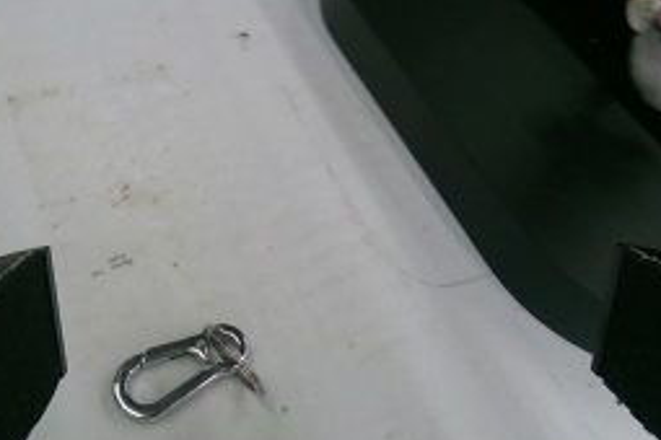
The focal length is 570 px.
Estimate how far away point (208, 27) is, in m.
0.291
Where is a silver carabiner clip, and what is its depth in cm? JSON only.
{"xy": [216, 348], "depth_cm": 19.9}
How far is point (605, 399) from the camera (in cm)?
21.2
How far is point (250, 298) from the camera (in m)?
0.216
